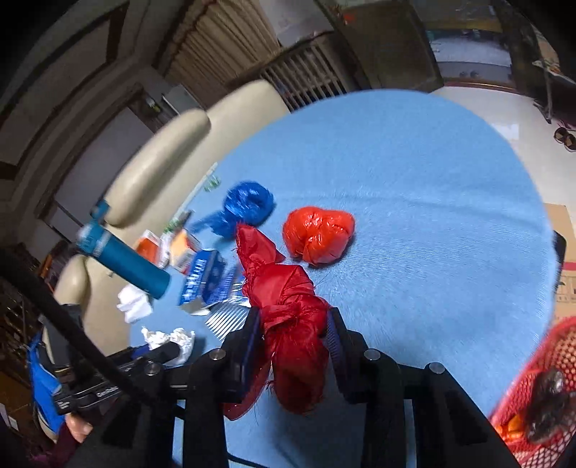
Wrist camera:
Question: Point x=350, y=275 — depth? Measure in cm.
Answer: ~19.9 cm.

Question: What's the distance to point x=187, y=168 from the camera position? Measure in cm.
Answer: ~69.5 cm.

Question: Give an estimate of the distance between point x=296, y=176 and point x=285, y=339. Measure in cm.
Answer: ~30.2 cm.

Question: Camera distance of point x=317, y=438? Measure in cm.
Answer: ~12.6 cm.

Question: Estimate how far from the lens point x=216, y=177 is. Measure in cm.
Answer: ~57.9 cm.

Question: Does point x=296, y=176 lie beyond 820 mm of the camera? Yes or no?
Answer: No.

